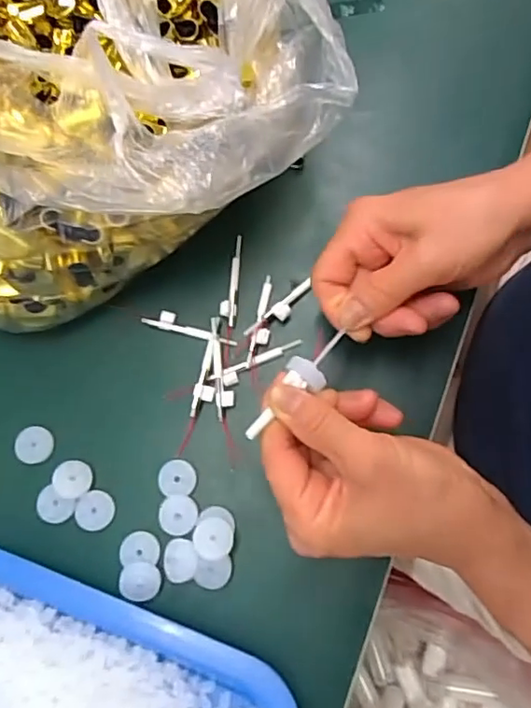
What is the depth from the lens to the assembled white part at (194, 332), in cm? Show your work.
Edge pixels: (141, 318), (236, 345)
Physical size parallel to the image plane ≈ 6.0 cm
Size in pixels = √((236 − 141)² + (345 − 318)²) = 99 px
Focal length ≈ 580 px
Depth = focal length × physical size / size in pixels = 580 × 6.0 / 99 = 35.2 cm
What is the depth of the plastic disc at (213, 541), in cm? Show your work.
Edge pixels: (213, 515), (213, 562)
Physical size parallel to the image plane ≈ 2.4 cm
Size in pixels = 562 − 515 = 47 px
Depth = focal length × physical size / size in pixels = 580 × 2.4 / 47 = 29.6 cm
